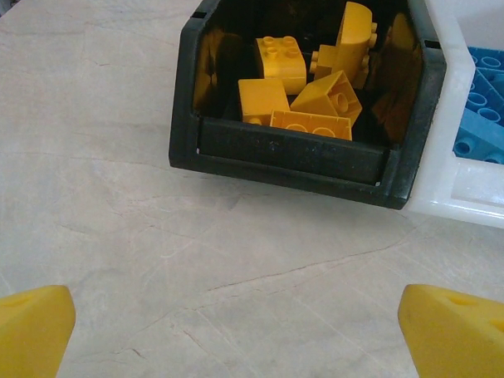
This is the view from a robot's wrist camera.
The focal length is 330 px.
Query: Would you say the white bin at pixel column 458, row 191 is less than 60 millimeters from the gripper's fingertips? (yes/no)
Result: No.
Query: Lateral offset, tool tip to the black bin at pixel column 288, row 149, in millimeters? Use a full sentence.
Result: In the left-right direction, the black bin at pixel column 288, row 149 is displaced from the claw by 27 millimeters to the right.
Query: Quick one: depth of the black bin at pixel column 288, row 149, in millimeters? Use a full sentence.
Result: From where the picture was taken, the black bin at pixel column 288, row 149 is about 161 millimeters away.
